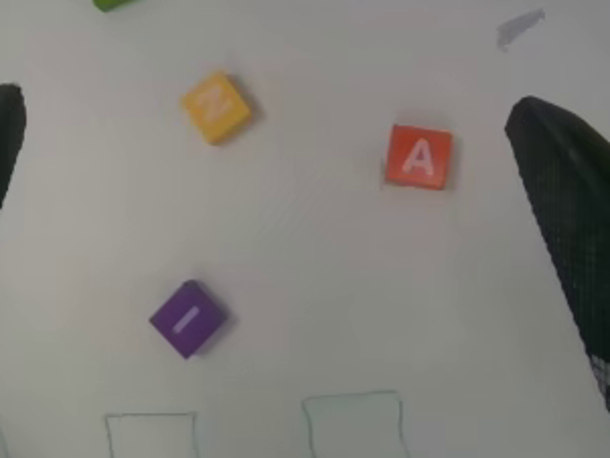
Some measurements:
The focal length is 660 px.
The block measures 3.2 centimeters across.
